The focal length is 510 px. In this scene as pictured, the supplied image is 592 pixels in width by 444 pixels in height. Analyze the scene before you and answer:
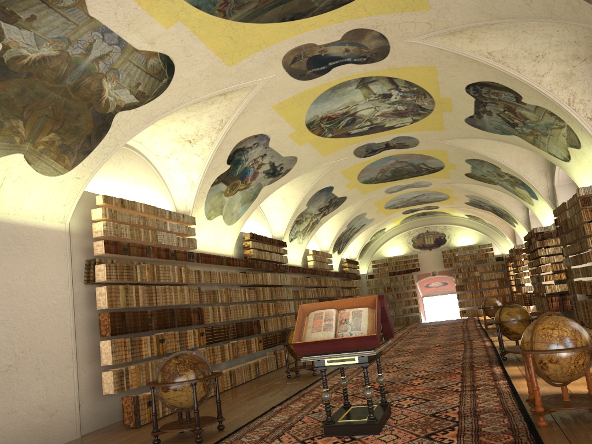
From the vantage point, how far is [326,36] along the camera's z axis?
10.8 meters

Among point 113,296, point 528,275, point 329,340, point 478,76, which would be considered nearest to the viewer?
point 329,340

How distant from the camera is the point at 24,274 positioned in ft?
30.2

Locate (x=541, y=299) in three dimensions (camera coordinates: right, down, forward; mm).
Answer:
(9554, 2599, 19908)

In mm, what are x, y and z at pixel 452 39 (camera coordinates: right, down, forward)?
(3329, -4098, 10872)

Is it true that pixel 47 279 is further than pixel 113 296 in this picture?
No

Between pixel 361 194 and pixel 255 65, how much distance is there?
48.9ft

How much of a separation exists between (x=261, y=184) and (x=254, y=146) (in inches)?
103

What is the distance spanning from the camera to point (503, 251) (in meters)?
35.7

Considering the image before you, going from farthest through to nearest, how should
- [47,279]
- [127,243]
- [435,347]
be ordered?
[435,347], [127,243], [47,279]

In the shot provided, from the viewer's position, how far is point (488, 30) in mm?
10422

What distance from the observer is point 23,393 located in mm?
8767

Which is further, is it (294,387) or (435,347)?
(435,347)

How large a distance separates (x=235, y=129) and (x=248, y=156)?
179 centimetres

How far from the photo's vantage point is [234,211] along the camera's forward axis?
17.1m

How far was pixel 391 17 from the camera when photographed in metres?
10.2

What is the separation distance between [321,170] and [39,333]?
12.8 m

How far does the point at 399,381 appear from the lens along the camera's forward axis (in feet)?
38.0

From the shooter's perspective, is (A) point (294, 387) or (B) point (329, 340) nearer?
(B) point (329, 340)

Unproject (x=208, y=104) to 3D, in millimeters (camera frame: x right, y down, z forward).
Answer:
(-2097, -3068, 12351)

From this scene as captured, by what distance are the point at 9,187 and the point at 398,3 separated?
308 inches

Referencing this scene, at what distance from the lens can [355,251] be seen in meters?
36.9

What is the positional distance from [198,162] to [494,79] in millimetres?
7792
